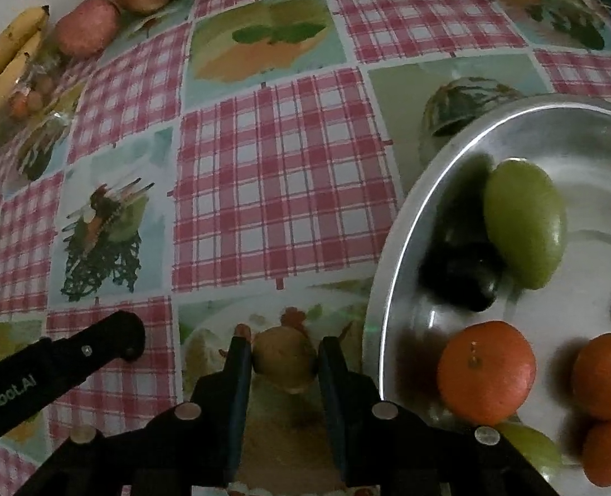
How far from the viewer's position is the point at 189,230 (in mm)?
183

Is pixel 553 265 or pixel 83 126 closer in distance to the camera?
pixel 553 265

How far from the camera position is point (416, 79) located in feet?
0.579

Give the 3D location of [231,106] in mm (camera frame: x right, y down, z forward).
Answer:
(-46, -91, 202)

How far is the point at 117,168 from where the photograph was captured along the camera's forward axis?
21.4 centimetres

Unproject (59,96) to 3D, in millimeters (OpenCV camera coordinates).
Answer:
(-275, -178, 286)

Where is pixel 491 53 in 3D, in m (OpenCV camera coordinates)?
(0.122, -0.125, 0.170)

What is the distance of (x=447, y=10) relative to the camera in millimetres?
188

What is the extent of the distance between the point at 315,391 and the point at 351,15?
24.2 cm

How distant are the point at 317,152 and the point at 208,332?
0.109 metres

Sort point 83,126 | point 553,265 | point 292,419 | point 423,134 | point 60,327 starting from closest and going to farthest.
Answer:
point 553,265 < point 292,419 < point 423,134 < point 60,327 < point 83,126

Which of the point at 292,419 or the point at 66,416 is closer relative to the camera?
the point at 292,419

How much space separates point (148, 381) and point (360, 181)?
0.509 feet

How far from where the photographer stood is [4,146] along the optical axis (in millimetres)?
298

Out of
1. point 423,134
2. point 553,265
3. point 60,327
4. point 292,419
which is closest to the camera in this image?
point 553,265

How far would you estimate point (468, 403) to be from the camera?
10.1 cm

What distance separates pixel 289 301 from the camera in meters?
0.158

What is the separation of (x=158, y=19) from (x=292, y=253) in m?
0.305

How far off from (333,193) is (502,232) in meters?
0.083

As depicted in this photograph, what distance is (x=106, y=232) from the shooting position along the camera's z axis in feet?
0.656

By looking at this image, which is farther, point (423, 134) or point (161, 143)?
point (161, 143)

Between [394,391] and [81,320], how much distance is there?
193 millimetres

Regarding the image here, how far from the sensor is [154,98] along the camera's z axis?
0.224 m
